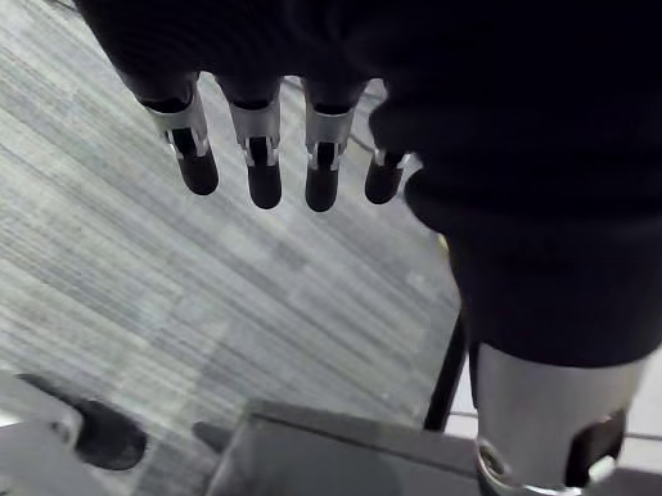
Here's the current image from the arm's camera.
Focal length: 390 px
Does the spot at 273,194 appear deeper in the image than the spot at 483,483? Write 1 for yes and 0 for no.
1
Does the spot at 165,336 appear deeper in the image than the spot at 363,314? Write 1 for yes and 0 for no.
0
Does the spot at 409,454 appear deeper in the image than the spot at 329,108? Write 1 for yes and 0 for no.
1
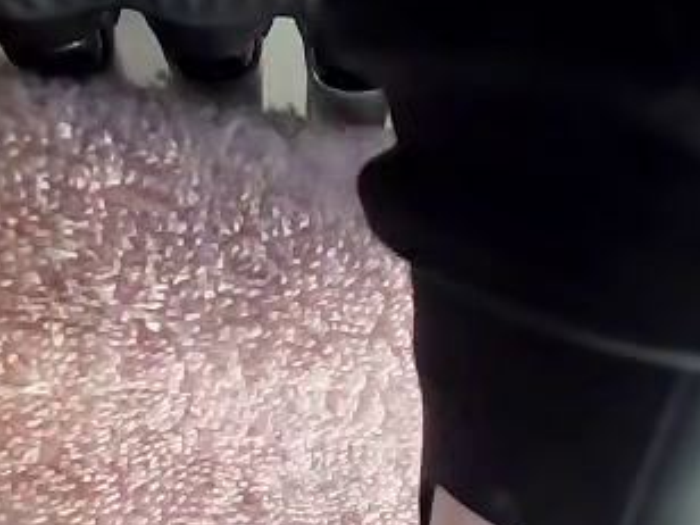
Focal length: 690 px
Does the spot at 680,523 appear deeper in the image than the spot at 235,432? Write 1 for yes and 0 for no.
0
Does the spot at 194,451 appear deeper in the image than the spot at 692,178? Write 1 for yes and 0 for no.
1
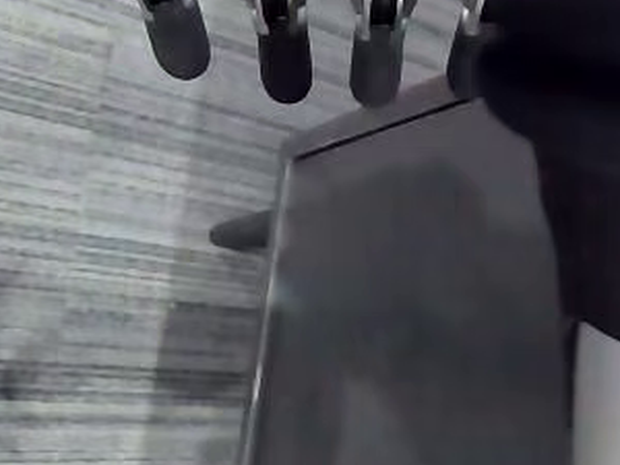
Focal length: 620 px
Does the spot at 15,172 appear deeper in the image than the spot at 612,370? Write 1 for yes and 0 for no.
1
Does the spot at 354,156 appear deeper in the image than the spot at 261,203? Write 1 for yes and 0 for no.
0
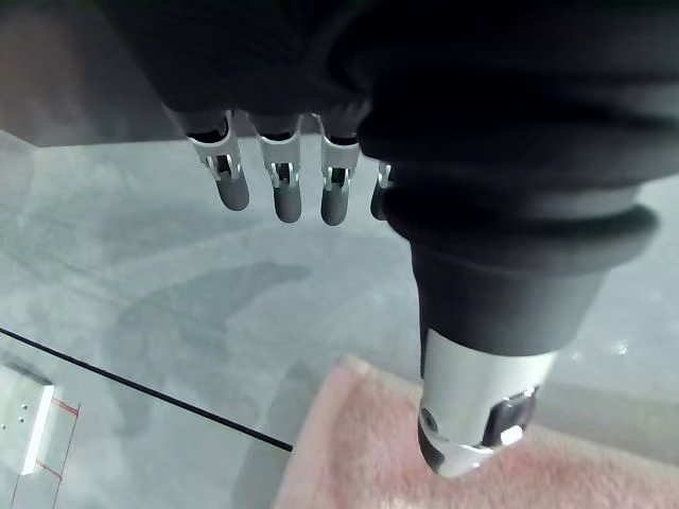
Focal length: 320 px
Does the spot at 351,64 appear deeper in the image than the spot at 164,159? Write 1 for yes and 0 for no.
0
